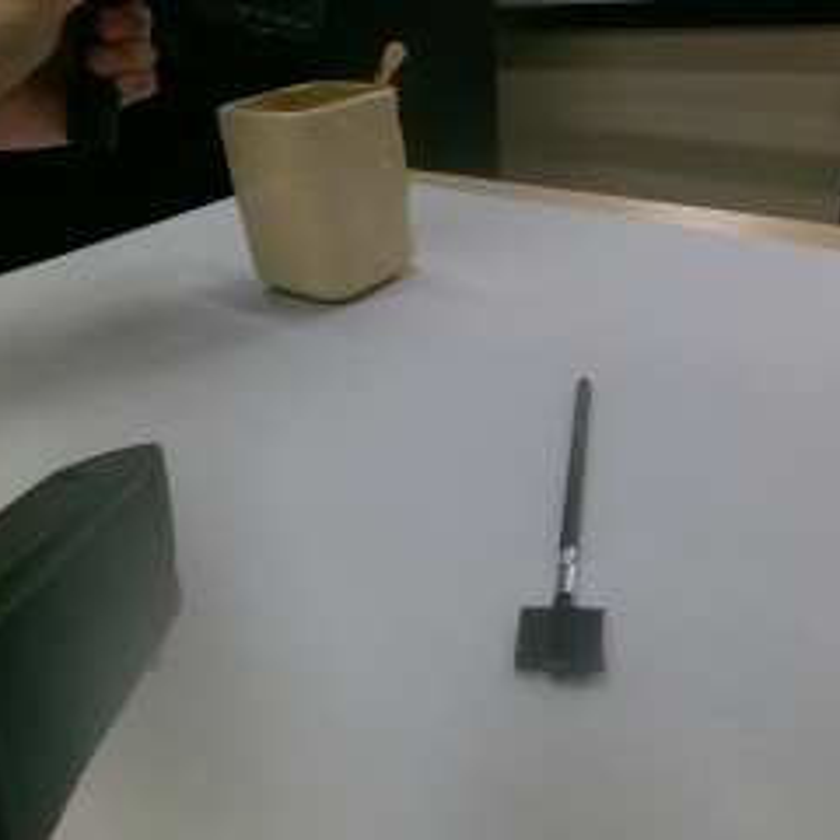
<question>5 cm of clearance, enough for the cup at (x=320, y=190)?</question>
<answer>No.</answer>
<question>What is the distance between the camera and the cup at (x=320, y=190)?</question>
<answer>Around 40.9 cm.</answer>
